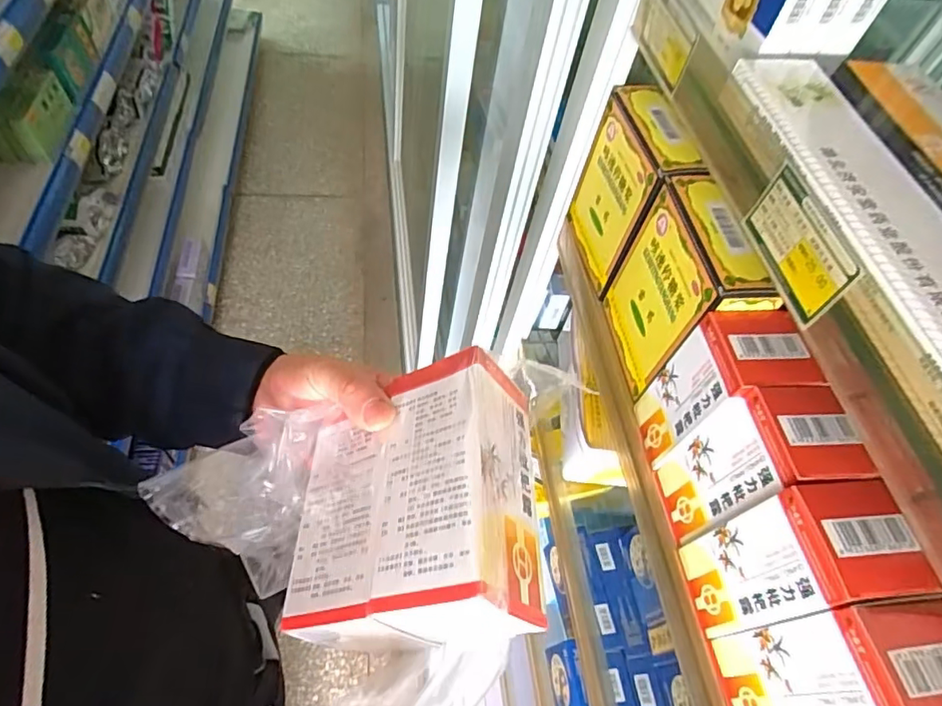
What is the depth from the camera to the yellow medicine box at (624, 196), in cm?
48.1
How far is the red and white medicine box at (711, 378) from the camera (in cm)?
38.3
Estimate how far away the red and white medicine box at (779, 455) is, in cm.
35.3
